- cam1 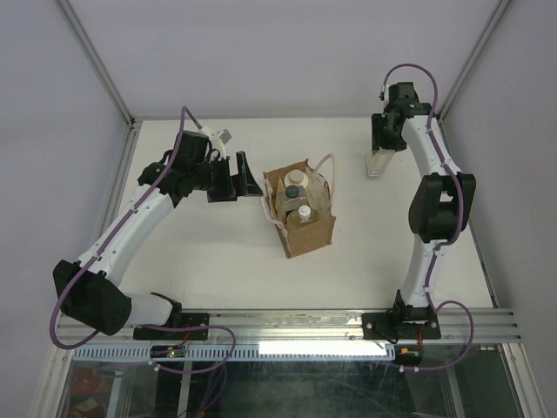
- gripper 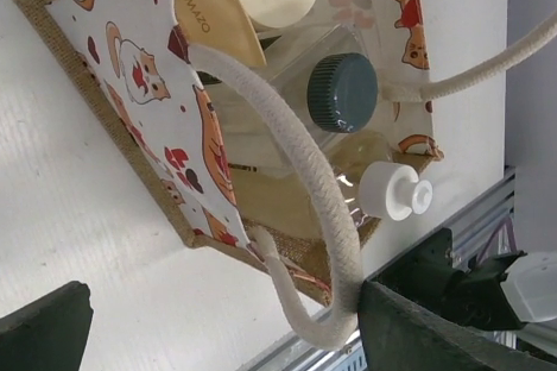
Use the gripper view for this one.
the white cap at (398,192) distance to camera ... 24.1 cm
